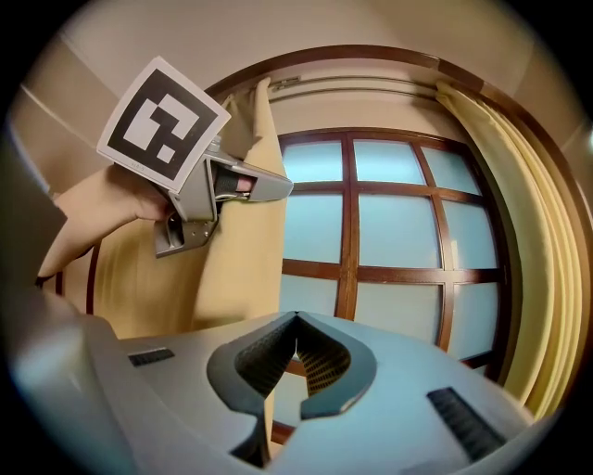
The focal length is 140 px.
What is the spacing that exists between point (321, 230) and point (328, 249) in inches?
2.30

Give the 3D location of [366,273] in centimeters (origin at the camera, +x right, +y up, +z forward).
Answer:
(17.5, -8.9, 32.7)

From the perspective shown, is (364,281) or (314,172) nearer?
(364,281)

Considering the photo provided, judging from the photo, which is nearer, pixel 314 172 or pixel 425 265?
pixel 425 265

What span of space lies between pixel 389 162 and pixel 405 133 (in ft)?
0.69

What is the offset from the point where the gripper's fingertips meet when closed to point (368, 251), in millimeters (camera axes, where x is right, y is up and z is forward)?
(193, 17, 236)

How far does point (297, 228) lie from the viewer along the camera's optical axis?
415 millimetres

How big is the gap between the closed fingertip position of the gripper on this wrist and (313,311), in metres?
0.27

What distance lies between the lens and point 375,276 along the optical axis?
31.9 centimetres

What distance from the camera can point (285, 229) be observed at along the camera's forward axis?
1.417ft

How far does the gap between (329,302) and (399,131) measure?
0.70m

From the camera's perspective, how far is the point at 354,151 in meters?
0.45

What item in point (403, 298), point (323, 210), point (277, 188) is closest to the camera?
point (277, 188)

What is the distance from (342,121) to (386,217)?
488mm

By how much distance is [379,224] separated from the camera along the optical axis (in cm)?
35.5

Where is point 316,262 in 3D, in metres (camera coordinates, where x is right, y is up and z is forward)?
(0.052, -0.064, 0.370)

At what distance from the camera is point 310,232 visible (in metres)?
0.40

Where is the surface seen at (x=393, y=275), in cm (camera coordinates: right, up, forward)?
(24.3, -9.3, 30.7)

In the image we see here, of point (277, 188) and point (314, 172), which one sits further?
point (314, 172)

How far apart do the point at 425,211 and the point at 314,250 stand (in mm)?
358

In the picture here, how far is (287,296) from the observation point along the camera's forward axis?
0.36 meters

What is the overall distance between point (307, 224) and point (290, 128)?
51.3 cm

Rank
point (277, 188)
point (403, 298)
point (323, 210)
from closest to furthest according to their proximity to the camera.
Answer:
point (277, 188) < point (403, 298) < point (323, 210)

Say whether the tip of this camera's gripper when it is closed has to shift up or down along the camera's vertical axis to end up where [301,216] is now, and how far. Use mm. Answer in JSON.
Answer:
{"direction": "up", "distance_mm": 119}

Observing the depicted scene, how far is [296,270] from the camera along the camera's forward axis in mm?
377

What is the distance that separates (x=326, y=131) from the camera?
19.94 inches
